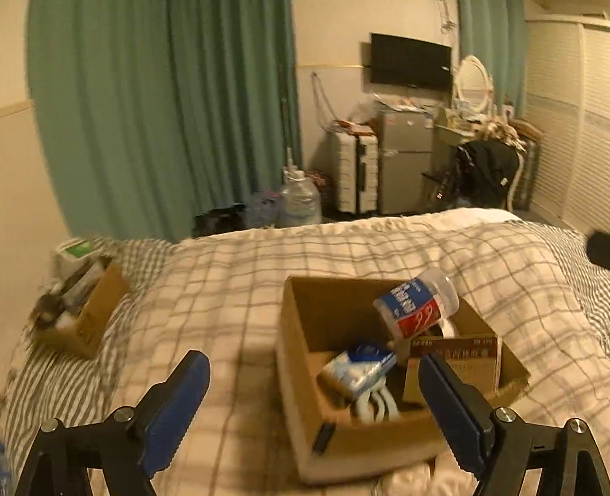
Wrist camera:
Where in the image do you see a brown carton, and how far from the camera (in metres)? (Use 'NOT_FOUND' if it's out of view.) x=457, y=356, 0.25 m
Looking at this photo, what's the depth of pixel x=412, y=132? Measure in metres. Looks like 1.89 m.
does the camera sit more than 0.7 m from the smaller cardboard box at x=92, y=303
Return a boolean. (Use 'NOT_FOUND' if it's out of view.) False
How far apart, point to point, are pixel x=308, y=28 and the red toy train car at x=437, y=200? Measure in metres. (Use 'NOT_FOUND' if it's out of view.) NOT_FOUND
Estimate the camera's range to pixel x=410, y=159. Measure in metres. Roughly 1.97 m.
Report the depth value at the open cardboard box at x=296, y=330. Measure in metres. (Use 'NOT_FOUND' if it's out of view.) Close to 0.23 m.
